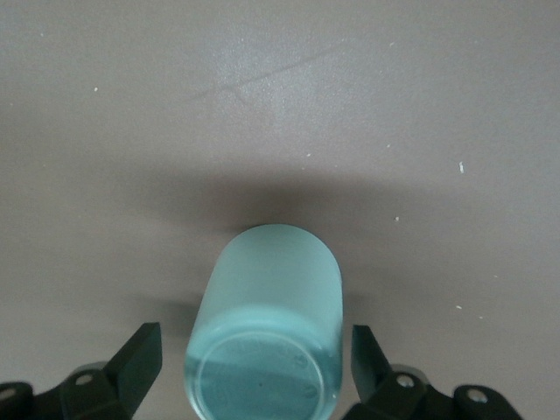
[request] Tell the distance of the fingers tips to the light blue cup. I need it in centimeters.
[reply] 5.4 cm
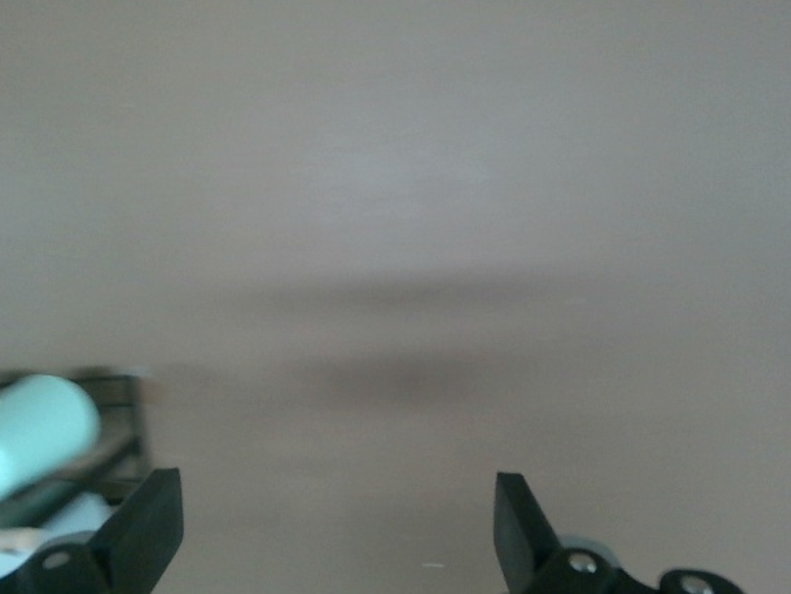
[request] Tell the distance of the fingers tips to the light blue cup. I need it in centimeters.
[reply] 34.3 cm
